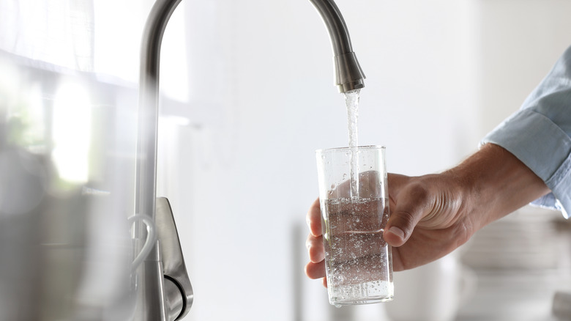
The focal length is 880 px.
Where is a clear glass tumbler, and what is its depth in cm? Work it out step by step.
Position in the image: (356, 223)
Edges: (350, 147), (360, 303)
Apparent size = sqrt((360 - 350)^2 + (303 - 147)^2) = 156 px
Actual size: about 14.0 cm
Depth = focal length * actual size / apparent size = 880 * 14.0 / 156 = 79.0 cm
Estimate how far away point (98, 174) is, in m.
0.648
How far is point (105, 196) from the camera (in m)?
0.647
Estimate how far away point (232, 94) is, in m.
1.116
